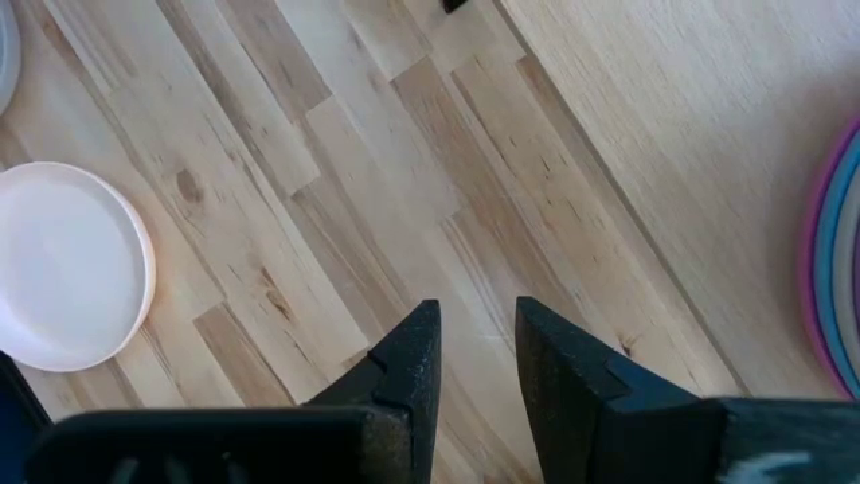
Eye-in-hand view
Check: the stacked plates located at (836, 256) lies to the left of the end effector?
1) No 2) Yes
1
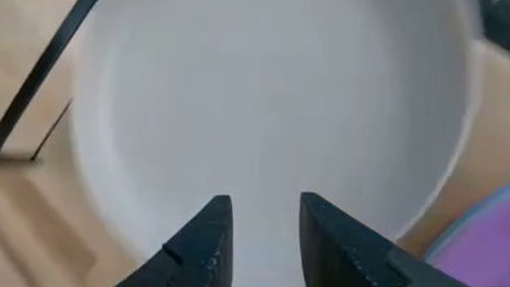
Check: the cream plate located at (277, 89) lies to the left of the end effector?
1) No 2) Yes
1
